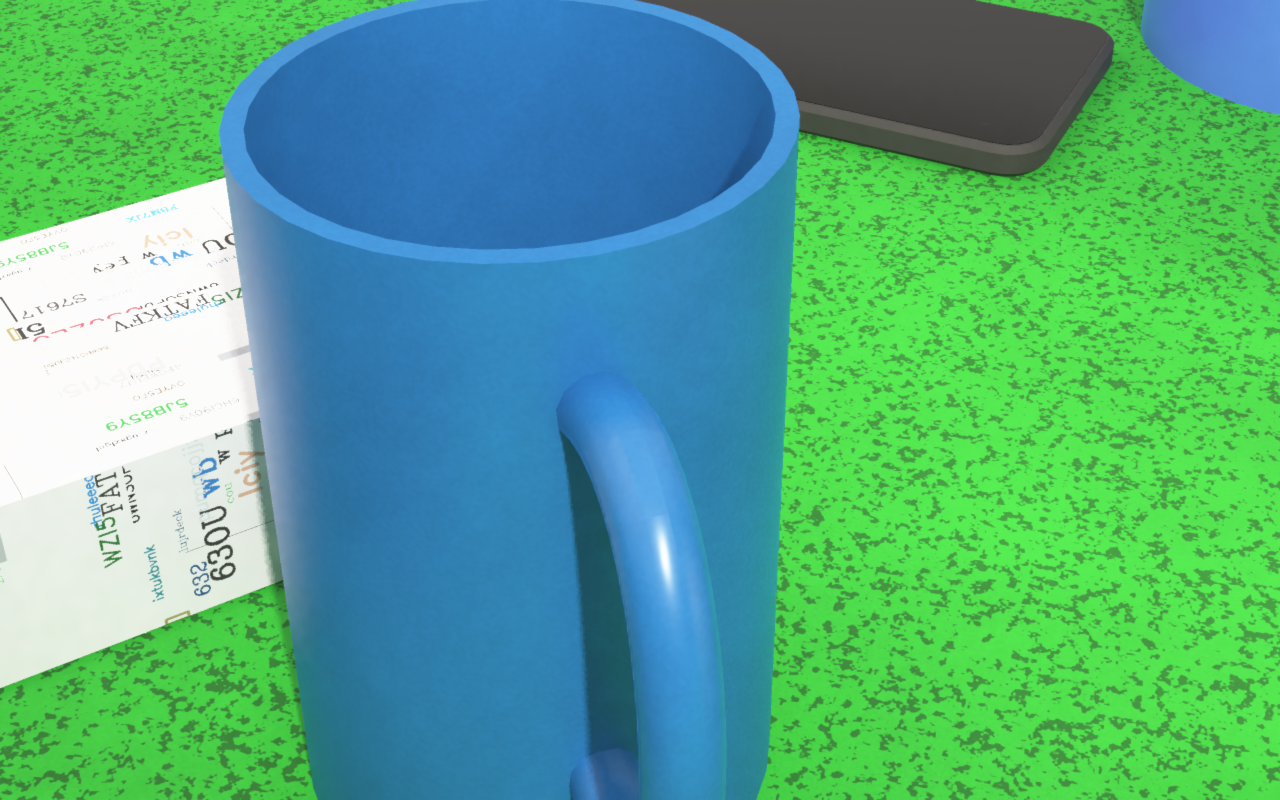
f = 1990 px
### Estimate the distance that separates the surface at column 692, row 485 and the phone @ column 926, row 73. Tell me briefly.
~25.8 centimetres

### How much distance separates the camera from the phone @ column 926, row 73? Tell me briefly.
Looks like 48.1 centimetres.

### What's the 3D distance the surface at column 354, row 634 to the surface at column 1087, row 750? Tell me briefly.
About 12.0 centimetres apart.

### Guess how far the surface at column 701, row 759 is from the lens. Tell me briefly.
Close to 21.9 centimetres.

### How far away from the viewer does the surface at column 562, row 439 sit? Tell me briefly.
Depth: 23.5 centimetres.

